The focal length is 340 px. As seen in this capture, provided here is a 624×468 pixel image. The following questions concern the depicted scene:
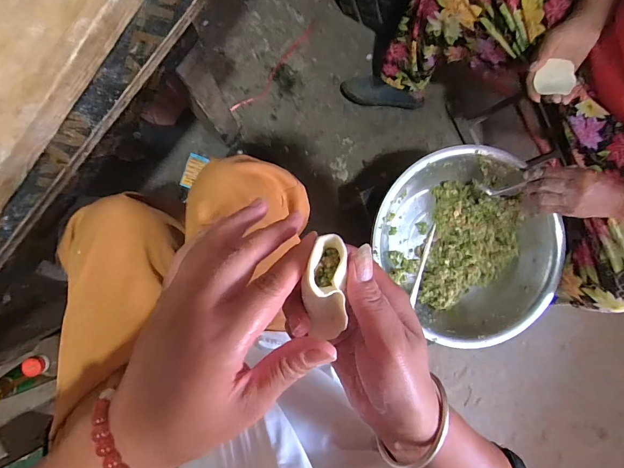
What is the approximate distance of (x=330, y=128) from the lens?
92.7 centimetres

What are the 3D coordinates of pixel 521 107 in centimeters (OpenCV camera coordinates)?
(60.3, -36.2, 96.8)

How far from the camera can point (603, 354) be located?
1110mm

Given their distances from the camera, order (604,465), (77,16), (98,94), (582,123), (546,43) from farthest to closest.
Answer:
(604,465) → (582,123) → (546,43) → (98,94) → (77,16)

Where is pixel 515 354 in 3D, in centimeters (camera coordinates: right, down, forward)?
(59.0, 34.9, 97.6)

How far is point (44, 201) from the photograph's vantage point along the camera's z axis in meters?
0.338

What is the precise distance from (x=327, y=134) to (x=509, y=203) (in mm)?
486

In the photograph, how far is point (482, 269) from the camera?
658mm

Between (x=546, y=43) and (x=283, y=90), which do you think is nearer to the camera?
(x=546, y=43)

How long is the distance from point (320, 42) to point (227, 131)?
1.264 feet

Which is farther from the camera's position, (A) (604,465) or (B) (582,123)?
(A) (604,465)

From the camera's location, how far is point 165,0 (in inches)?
13.32

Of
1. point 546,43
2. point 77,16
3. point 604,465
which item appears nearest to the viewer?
point 77,16

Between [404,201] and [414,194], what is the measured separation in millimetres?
21

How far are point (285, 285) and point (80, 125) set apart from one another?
0.293 m

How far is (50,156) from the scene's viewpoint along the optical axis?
33.5 cm

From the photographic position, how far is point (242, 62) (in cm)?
92.1

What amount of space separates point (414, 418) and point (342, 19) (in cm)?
101.6

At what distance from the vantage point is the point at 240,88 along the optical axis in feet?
3.050

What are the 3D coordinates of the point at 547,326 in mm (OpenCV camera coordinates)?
(664, 261, 949)

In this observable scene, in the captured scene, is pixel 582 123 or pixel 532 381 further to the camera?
pixel 532 381

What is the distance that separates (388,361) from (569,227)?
573mm

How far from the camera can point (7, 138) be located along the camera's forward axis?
0.983ft
